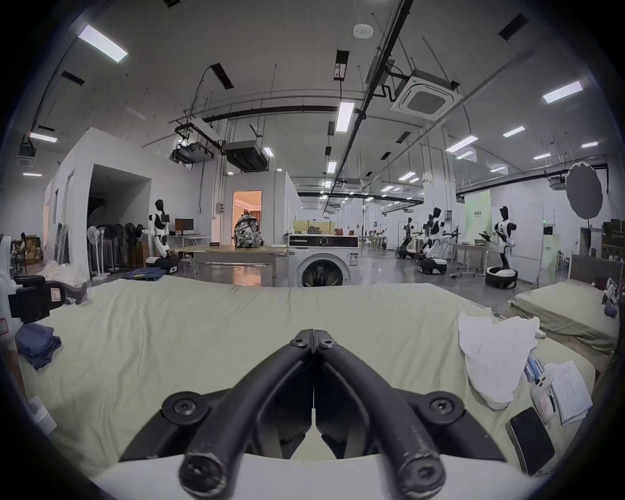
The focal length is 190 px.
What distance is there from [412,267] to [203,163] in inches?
305.22

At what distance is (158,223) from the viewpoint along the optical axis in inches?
114.58

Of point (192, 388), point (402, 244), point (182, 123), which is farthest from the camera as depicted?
point (402, 244)

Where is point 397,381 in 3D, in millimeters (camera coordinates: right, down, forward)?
(179, 276, 299)

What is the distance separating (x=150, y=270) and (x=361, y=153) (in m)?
8.977

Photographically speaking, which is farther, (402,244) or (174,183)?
(402,244)

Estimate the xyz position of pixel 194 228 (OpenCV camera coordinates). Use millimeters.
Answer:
(-4067, -763, 5544)

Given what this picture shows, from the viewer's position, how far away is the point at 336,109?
3352 mm

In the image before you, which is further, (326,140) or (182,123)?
(326,140)

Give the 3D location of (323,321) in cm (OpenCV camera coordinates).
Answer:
(3.7, 24.0, 59.6)

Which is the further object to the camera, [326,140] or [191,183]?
[326,140]

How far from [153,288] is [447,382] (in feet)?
4.006

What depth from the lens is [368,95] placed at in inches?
106.50

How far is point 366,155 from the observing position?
7795mm

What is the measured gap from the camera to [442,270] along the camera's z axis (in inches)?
141.27

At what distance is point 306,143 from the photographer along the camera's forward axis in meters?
7.375

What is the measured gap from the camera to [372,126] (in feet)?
19.722

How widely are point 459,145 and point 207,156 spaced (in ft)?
25.320

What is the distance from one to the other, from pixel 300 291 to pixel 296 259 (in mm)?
614

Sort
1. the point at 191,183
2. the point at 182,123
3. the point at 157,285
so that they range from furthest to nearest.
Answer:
the point at 191,183, the point at 182,123, the point at 157,285

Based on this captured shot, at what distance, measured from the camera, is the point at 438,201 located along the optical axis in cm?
549.8

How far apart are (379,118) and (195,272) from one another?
723.6 centimetres

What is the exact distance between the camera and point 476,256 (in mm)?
3855
